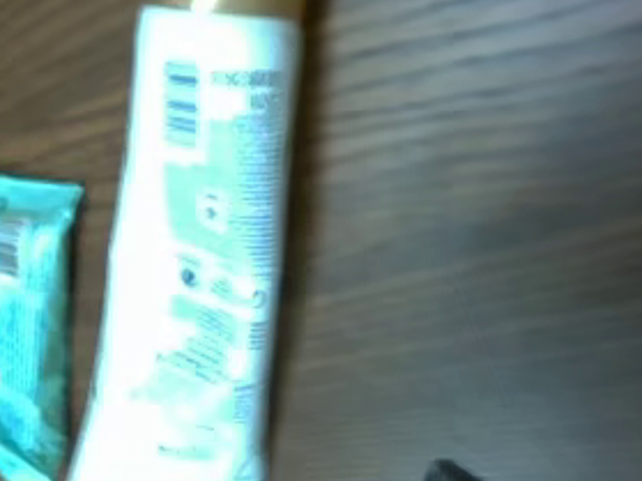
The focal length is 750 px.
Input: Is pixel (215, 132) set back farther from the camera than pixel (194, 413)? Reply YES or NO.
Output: NO.
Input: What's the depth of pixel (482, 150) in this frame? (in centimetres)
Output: 23.6 centimeters.
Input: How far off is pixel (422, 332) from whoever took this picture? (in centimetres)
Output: 25.4 centimeters.
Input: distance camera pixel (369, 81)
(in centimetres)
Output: 24.1 centimeters.
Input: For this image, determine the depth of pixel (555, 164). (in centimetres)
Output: 23.1 centimeters.
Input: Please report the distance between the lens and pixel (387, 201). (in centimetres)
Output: 24.8 centimeters.
